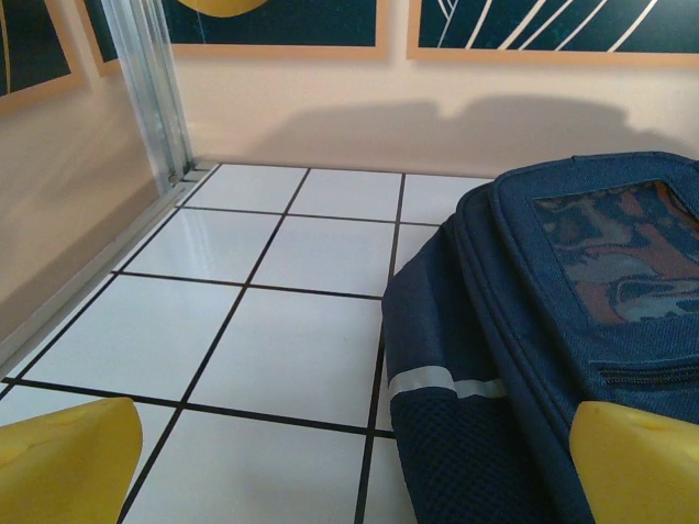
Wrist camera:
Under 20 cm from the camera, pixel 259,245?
No.
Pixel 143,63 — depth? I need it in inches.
Around 17.4 in.
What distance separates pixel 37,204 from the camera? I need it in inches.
Around 13.7 in.
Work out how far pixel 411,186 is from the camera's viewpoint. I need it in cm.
Around 42.6 cm.
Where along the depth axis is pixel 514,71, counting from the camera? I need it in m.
Around 0.419 m.
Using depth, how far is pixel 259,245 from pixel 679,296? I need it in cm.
Around 26.8 cm.
